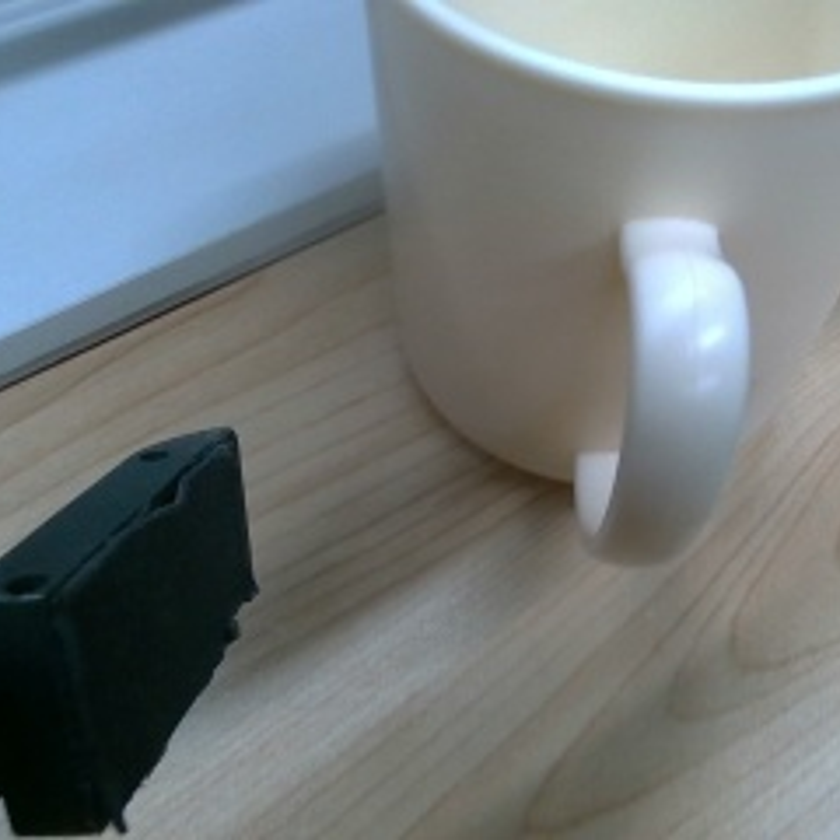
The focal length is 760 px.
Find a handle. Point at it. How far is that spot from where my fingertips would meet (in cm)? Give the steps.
Where the fingertips would meet: at (562, 470), depth ≈ 11.4 cm
Handle: at (649, 488), depth ≈ 8.5 cm
Ahead = object depth - fingertip depth = 8.5 - 11.4 = -2.9 cm
Right of the fingertips ≈ 0.7 cm
Down from the fingertips ≈ 0.0 cm
Straight-line distance = √(ahead² + right² + down²) = √((-2.9)² + 0.7² + 0.0²) = 3.0 cm
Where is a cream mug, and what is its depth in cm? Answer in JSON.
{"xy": [649, 148], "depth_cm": 8.1}
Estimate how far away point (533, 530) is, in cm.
14.9
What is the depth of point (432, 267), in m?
0.117
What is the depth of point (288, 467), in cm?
15.5
